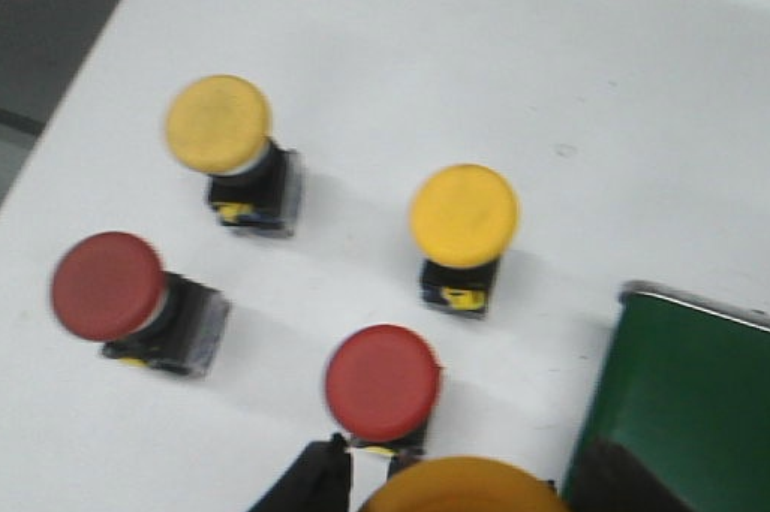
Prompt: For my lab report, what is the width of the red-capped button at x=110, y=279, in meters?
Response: 0.037m

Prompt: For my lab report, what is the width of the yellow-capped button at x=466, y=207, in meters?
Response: 0.037m

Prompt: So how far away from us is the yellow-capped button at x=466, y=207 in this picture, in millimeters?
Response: 252mm

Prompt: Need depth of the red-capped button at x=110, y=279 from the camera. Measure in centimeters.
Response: 24.8cm

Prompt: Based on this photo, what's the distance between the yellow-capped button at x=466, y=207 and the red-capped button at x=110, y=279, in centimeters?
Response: 12.2cm

